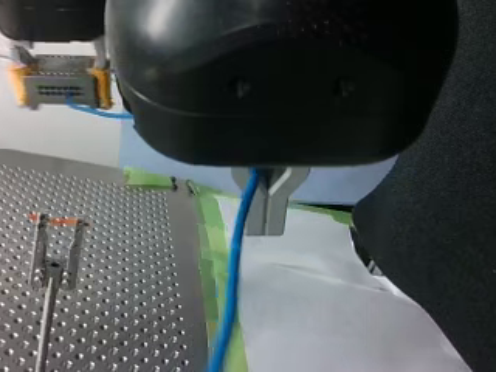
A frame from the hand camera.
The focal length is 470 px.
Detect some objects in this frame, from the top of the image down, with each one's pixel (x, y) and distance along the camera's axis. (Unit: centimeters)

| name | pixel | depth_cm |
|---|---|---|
| green masking tape | [134, 175] | 78.2 |
| green masking tape | [341, 217] | 91.1 |
| green masking tape | [214, 248] | 66.8 |
| metal forked tool | [47, 273] | 34.7 |
| white paper sheet | [307, 303] | 62.9 |

